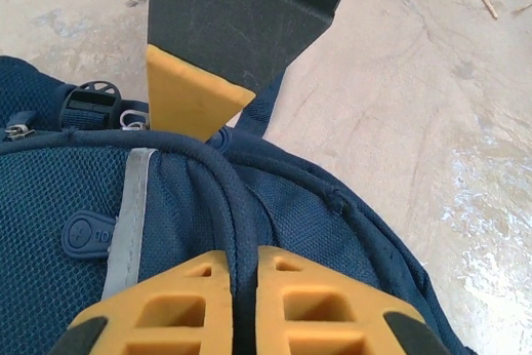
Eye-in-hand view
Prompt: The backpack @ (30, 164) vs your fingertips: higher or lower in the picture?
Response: Higher

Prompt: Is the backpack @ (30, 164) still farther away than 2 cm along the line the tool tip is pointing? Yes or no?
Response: Yes

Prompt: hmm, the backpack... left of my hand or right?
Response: Left

